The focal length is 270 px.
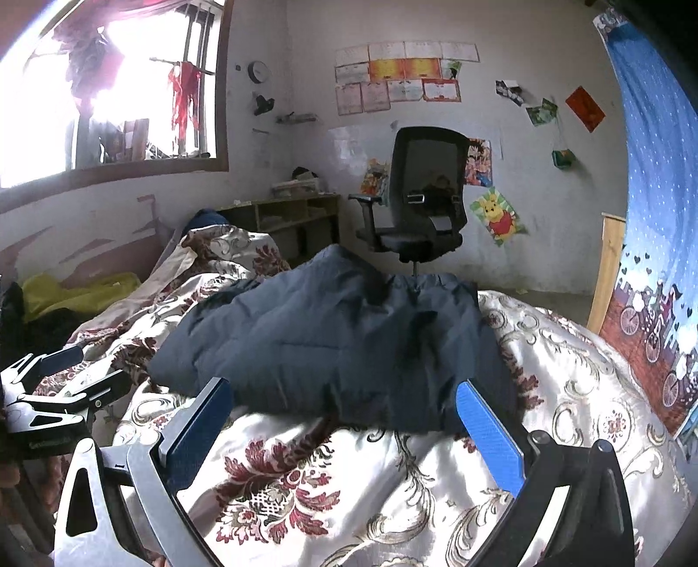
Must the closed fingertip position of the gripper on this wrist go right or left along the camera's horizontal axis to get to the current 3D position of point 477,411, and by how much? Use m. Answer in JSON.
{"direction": "right", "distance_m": 0.051}

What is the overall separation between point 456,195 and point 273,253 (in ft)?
2.969

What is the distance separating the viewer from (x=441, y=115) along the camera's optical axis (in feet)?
4.948

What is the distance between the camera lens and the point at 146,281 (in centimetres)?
71.3

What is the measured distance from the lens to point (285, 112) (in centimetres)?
172.8

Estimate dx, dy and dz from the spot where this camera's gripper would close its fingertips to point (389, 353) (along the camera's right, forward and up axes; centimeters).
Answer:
(4.7, 15.5, -1.8)

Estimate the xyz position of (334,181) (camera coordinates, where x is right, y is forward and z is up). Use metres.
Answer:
(-0.078, 1.958, 0.959)

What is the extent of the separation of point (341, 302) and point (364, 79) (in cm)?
212.6

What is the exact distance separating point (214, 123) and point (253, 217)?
74.8cm

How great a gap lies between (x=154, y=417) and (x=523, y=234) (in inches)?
87.73

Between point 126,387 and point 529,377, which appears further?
point 529,377

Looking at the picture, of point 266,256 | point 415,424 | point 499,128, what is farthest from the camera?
point 499,128

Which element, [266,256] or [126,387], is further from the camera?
[266,256]

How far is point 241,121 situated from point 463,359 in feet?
5.845

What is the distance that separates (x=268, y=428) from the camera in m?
0.298

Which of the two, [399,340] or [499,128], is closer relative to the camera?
[399,340]

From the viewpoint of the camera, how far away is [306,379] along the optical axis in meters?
0.271

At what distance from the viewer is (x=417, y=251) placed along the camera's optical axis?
1.178 m

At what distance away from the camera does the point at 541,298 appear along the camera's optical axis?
162.1 cm

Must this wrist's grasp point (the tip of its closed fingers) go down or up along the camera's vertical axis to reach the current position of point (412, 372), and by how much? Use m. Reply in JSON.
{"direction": "down", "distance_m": 0.039}

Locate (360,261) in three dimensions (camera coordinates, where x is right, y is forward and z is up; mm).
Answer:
(26, 422, 66)

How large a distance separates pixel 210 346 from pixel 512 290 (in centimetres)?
210.0

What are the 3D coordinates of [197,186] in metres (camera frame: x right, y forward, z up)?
(-0.747, 1.119, 0.592)

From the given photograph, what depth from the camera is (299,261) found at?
180.9 centimetres

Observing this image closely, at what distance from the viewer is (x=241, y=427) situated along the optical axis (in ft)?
0.973

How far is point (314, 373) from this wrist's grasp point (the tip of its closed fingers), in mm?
150

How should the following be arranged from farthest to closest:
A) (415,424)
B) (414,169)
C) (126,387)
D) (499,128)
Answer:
(499,128) → (414,169) → (415,424) → (126,387)
